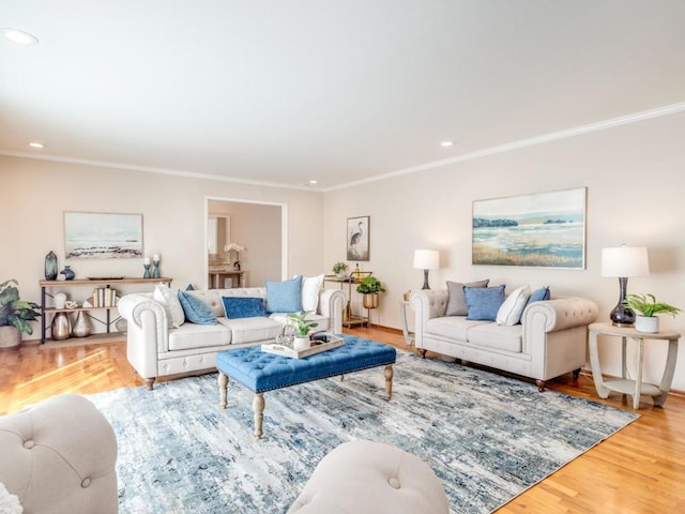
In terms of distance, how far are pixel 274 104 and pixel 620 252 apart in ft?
10.7

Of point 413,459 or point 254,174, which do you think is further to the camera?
point 254,174

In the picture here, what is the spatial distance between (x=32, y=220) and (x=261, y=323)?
3.70 m

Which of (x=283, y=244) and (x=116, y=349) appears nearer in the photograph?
(x=116, y=349)

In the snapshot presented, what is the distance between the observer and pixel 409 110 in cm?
360

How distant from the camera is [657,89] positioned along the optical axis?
3125 millimetres

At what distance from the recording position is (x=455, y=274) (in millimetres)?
5418

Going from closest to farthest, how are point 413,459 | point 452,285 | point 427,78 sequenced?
1. point 413,459
2. point 427,78
3. point 452,285

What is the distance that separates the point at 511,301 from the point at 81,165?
5.97 metres

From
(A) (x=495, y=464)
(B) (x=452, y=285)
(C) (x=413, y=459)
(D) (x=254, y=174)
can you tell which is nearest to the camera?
(C) (x=413, y=459)

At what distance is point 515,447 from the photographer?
101 inches

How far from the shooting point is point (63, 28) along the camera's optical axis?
2.30 m

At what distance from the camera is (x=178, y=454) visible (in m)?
2.45

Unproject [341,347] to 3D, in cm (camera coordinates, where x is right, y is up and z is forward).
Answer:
(0, -76, 334)

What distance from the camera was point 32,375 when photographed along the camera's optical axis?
3988 mm

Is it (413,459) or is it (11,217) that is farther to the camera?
(11,217)

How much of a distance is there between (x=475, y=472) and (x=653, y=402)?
2149 mm

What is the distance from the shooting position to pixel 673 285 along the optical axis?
3.53 m

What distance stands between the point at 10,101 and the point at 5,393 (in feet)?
8.39

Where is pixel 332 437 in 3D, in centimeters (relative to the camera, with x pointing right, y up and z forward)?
(-7, -122, 267)

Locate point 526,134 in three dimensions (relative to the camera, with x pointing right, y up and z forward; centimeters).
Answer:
(201, 134, 432)

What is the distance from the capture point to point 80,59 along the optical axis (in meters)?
2.68

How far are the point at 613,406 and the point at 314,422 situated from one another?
249 centimetres
